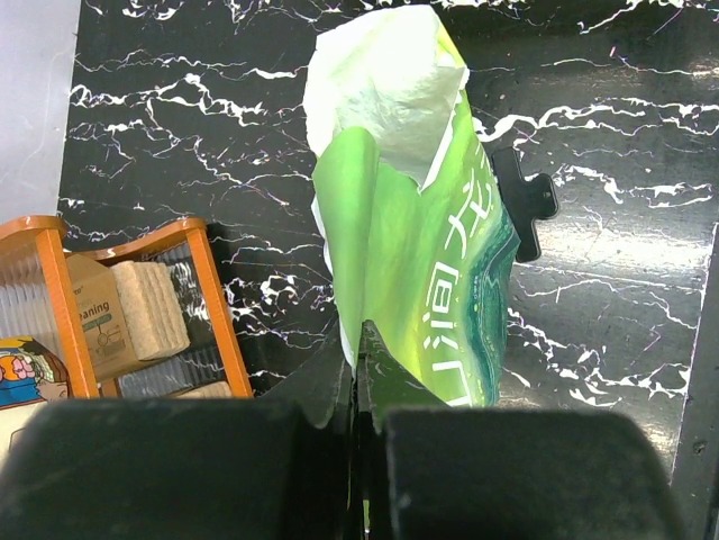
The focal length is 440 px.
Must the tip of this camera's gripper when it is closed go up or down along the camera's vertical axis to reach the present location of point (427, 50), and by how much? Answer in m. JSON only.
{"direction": "up", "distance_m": 0.108}

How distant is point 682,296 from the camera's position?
0.350m

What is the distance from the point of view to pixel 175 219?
19.62 inches

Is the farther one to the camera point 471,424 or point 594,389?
point 594,389

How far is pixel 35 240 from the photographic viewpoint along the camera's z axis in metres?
0.347

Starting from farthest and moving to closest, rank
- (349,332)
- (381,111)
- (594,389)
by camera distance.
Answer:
(594,389), (381,111), (349,332)

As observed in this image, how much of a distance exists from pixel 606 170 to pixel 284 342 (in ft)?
1.113

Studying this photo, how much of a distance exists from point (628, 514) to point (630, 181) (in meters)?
0.402

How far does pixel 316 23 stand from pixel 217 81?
0.127 m

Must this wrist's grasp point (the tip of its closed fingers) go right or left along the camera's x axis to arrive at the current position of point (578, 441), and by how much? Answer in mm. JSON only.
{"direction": "right", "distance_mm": 18}

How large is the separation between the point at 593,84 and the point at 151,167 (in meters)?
0.467

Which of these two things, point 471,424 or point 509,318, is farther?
point 509,318

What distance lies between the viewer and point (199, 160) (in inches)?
19.26

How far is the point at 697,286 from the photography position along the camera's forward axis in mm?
347

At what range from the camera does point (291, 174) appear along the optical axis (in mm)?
455

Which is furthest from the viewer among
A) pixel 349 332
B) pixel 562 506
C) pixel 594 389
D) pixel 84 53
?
pixel 84 53

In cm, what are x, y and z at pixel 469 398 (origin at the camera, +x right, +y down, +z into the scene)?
(5.4, 6.2, 21.9)

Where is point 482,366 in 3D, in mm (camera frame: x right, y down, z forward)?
(69, 53, 250)

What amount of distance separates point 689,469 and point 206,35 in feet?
2.055

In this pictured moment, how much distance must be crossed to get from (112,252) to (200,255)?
9.4 centimetres

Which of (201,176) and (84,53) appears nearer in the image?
(201,176)

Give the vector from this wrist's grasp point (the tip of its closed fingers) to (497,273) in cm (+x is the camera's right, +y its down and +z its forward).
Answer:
(9.4, -1.9, 14.6)

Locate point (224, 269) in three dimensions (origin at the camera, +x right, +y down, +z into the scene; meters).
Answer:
(-0.150, -0.005, 0.479)

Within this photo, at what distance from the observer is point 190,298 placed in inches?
19.30

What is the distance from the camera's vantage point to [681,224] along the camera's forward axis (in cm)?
35.1

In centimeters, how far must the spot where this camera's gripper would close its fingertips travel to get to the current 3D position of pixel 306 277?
30.5

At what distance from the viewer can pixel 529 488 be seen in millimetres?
30
